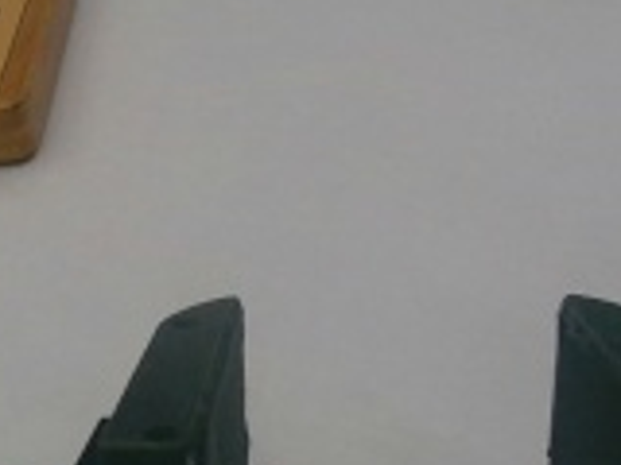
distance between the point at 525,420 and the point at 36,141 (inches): 7
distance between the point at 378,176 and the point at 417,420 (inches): 4
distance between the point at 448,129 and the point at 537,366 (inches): 4
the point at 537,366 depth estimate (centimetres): 21
